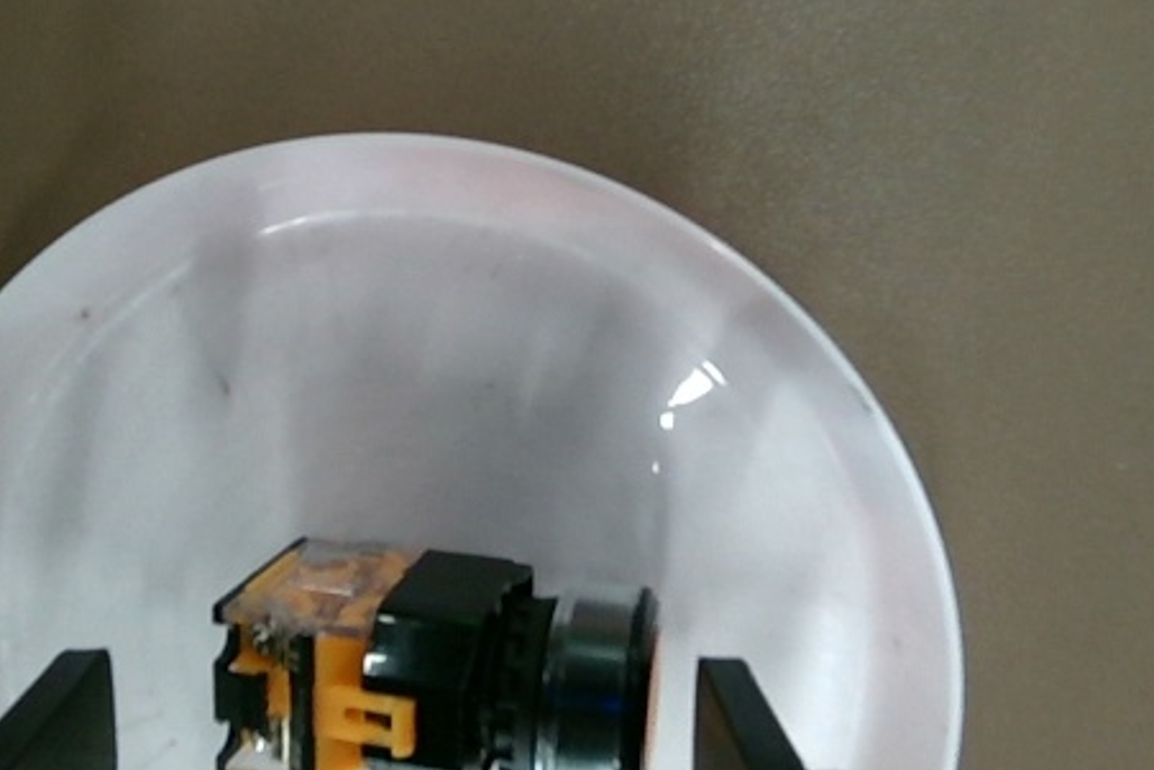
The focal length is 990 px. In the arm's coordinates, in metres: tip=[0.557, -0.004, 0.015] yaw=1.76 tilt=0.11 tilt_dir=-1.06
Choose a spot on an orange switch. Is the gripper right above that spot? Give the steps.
Orange switch: at (423, 676)
Spot straight below the gripper: (414, 681)
Gap right in the picture: about 0.004 m
Gap up in the picture: about 0.010 m
Picture right, in the arm's axes = (cos(yaw), sin(yaw)) = (cos(1.76), sin(1.76)) = (-0.188, 0.982)
Picture up, in the arm's axes = (-sin(yaw), cos(yaw)) = (-0.982, -0.188)
Move = gap right * picture right + gap up * picture up = 0.004 * (-0.188, 0.982) + 0.010 * (-0.982, -0.188) = (-0.011, 0.002) m
New position = tip + move = (0.557, -0.004) + (-0.011, 0.002) = (0.546, -0.002) m
Length of the move = sqrt((-0.011)^2 + 0.002^2) = 0.011 m
Lined up (within 0.02 m)? 0.011 < 0.02, so yes
